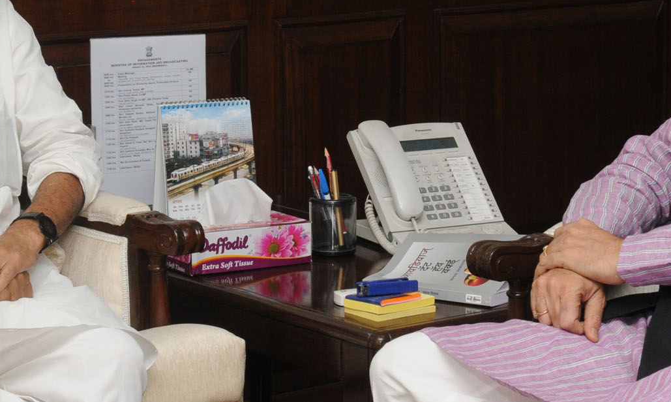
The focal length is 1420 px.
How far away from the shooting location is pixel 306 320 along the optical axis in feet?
8.01

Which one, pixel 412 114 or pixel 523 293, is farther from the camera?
pixel 412 114

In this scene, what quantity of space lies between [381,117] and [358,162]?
0.71 m

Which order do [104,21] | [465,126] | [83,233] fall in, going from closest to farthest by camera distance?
[83,233]
[104,21]
[465,126]

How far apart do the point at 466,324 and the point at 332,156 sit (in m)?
1.22

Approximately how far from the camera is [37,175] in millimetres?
2613

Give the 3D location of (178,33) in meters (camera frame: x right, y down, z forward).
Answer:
(-0.35, -0.38, 3.20)

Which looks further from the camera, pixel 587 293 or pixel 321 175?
pixel 321 175

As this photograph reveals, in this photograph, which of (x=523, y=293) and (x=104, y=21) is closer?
(x=523, y=293)

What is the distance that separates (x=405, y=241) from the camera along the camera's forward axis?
2.68 meters

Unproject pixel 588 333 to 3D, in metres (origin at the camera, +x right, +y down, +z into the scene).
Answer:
(0.40, 0.21, 2.26)

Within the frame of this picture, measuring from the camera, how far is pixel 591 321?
2.26 metres

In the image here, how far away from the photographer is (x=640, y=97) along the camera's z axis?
402 centimetres

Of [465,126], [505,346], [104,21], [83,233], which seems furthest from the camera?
[465,126]

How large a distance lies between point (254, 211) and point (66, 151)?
45 cm

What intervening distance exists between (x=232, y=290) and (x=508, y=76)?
4.57 ft

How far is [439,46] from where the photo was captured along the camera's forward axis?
361 cm

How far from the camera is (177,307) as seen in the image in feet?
10.1

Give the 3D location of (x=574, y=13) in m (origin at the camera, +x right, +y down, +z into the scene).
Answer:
(0.65, -0.51, 3.83)

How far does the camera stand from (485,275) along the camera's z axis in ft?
7.61

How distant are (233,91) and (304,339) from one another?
990 millimetres

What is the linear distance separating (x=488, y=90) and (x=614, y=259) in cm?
156

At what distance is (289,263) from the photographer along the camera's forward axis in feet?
9.24
